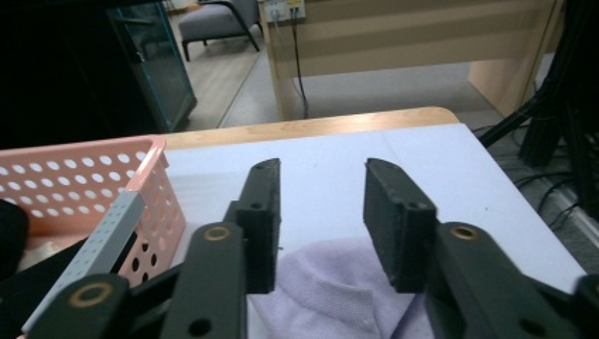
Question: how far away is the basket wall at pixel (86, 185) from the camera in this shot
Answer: About 25 cm from the camera.

